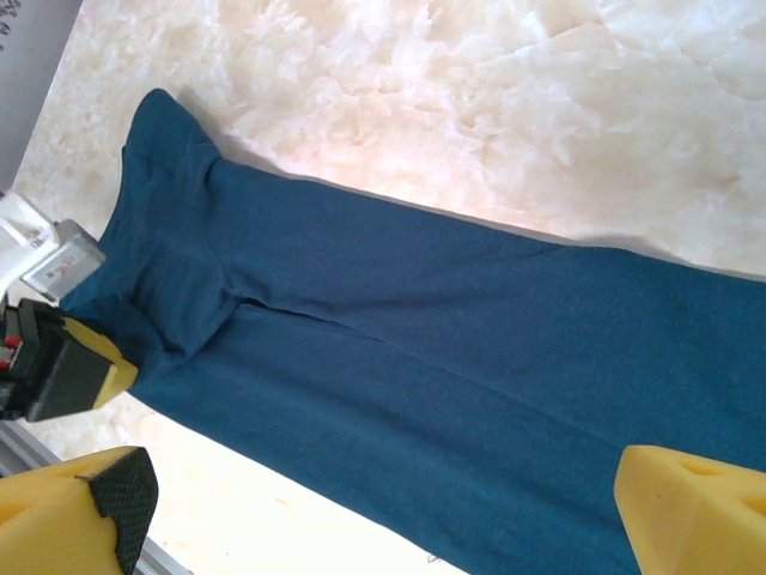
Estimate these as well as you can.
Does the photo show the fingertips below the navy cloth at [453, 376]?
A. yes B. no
A
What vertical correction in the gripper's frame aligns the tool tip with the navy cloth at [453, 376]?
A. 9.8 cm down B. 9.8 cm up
A
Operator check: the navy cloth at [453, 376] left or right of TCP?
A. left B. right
B
